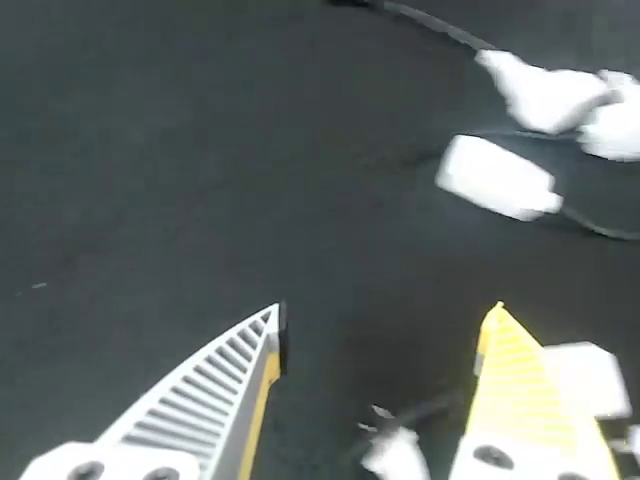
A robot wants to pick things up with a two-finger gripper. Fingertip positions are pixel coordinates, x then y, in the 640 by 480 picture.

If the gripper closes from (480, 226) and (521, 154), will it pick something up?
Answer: Yes

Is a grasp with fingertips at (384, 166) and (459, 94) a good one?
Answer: No

